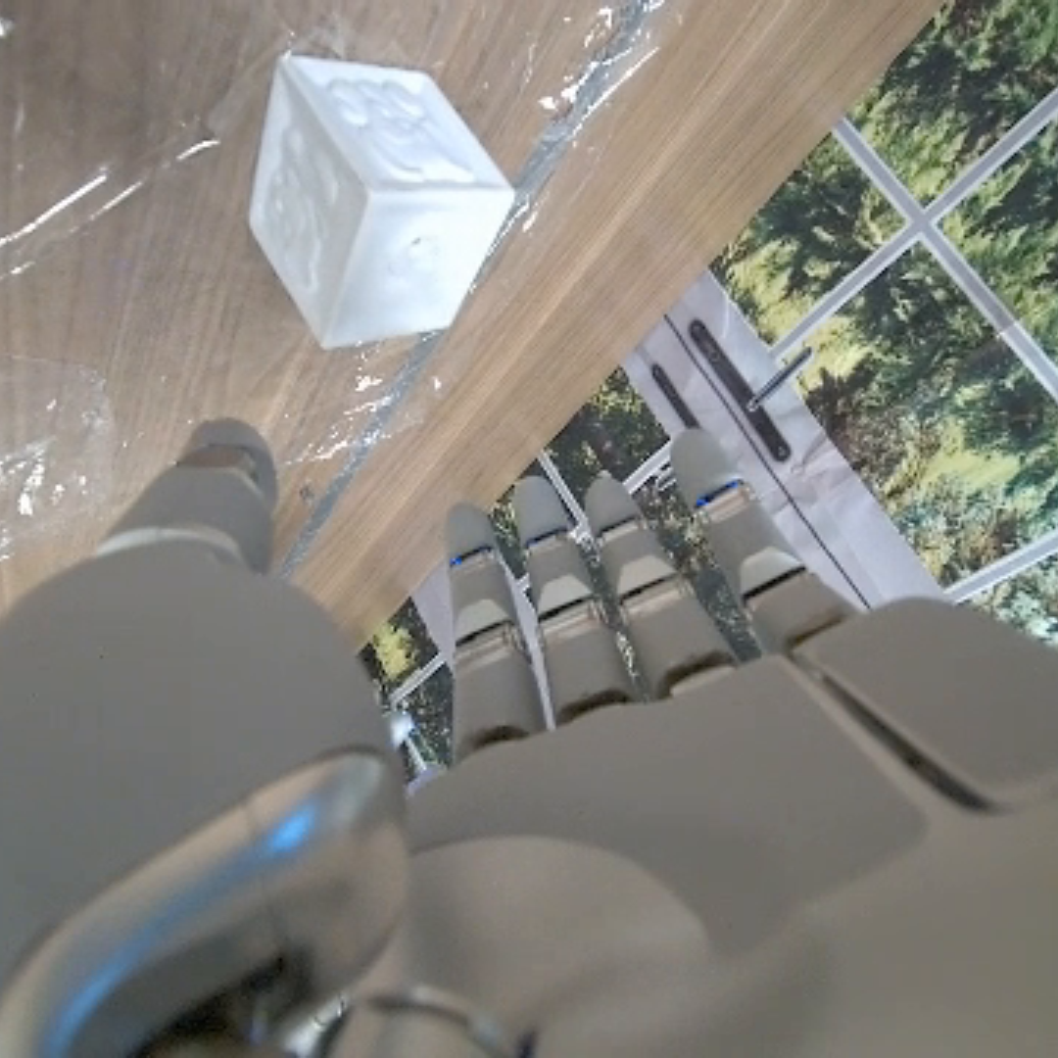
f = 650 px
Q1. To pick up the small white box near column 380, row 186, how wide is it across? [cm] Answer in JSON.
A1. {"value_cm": 8}

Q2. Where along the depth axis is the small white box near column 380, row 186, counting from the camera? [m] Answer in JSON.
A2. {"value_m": 0.17}

